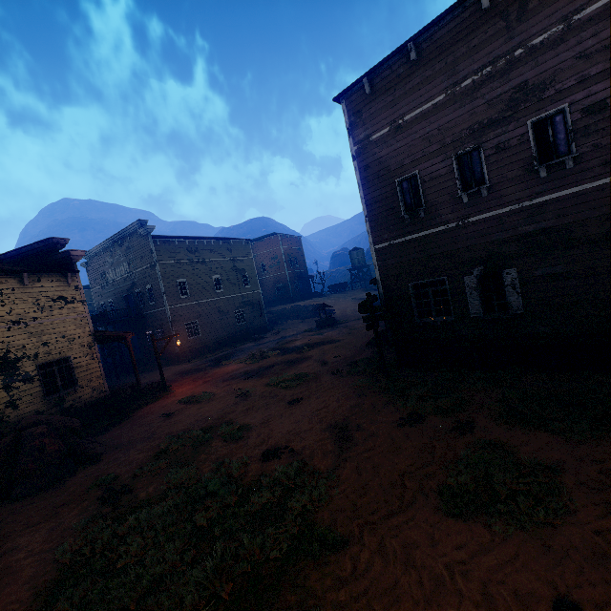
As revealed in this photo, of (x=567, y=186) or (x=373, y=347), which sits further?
(x=373, y=347)

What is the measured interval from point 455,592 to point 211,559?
3.64 m

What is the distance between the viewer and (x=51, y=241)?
14.4 meters

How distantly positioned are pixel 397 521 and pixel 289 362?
13.2 m

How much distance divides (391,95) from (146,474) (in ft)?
47.1

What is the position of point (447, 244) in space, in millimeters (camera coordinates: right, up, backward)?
(4855, 2076, -10461)

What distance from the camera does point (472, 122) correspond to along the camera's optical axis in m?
9.31

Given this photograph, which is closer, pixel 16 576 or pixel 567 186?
pixel 16 576

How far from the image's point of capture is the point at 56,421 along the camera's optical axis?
34.7ft

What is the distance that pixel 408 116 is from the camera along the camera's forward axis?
1056 centimetres

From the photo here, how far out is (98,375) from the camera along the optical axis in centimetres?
1475

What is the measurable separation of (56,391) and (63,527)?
9.37 meters

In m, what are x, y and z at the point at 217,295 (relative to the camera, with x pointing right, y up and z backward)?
(-9.02, 1.02, -31.19)

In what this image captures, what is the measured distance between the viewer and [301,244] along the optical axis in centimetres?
5488

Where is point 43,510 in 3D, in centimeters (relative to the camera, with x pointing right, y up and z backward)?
(-657, -514, -766)

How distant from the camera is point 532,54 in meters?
8.11

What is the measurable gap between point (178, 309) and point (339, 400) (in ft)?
70.3

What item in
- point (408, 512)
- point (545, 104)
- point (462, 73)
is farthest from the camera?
point (462, 73)

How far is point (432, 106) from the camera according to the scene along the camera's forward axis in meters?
9.97

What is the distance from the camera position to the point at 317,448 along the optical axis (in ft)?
25.3

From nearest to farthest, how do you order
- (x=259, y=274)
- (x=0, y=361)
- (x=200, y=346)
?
(x=0, y=361) < (x=200, y=346) < (x=259, y=274)

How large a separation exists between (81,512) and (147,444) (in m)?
3.18

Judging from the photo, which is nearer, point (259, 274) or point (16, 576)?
point (16, 576)
